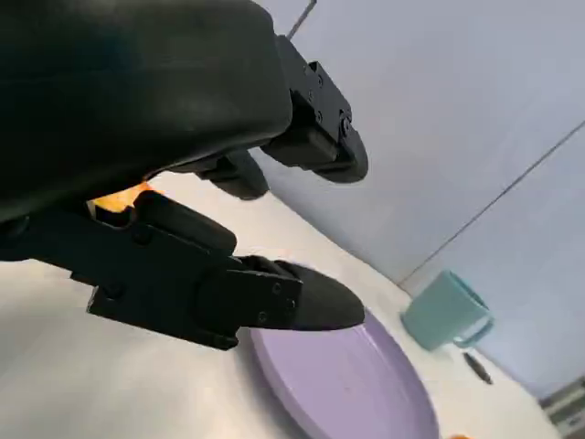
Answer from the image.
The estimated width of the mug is 0.111 metres.
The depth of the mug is 0.478 metres.
